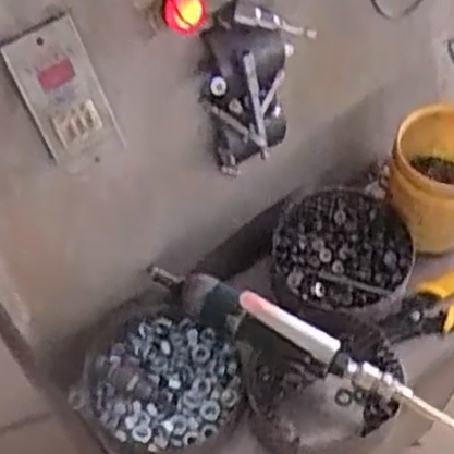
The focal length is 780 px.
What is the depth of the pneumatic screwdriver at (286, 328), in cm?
67.3
